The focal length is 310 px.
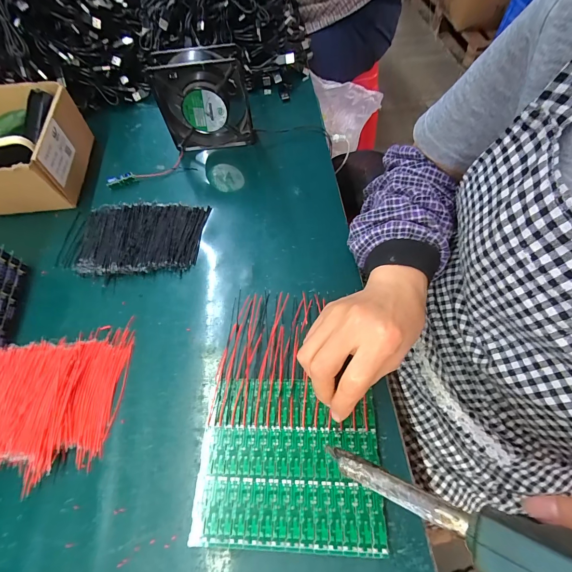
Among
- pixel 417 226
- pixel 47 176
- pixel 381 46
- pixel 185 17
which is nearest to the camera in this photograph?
pixel 417 226

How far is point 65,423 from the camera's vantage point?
0.286 meters

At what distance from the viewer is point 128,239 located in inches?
15.10

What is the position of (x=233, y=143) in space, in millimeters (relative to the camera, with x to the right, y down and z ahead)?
(-82, -222, 476)

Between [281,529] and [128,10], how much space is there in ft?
2.642

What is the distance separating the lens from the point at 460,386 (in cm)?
31.3

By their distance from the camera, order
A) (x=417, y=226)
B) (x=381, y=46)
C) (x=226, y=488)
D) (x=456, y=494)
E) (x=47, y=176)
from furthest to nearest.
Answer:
1. (x=381, y=46)
2. (x=47, y=176)
3. (x=456, y=494)
4. (x=417, y=226)
5. (x=226, y=488)

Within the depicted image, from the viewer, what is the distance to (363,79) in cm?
103.9

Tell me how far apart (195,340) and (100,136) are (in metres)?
0.411

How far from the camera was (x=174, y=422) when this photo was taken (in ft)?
0.968

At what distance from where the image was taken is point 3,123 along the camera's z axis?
16.92 inches

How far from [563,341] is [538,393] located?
5.6 centimetres

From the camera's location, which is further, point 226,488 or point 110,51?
point 110,51

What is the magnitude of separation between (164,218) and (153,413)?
23.8 cm

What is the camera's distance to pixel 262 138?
47.6cm

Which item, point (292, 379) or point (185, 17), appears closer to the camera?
point (292, 379)

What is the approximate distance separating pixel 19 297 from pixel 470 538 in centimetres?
49.1

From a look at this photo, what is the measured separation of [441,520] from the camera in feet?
0.571

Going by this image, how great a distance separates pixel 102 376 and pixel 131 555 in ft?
0.509

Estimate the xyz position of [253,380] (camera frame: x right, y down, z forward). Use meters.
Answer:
(-0.031, 0.091, 0.294)

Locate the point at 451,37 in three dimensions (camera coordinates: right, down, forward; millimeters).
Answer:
(941, -1413, 1737)

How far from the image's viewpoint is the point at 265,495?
0.813 feet

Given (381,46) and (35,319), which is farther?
(381,46)
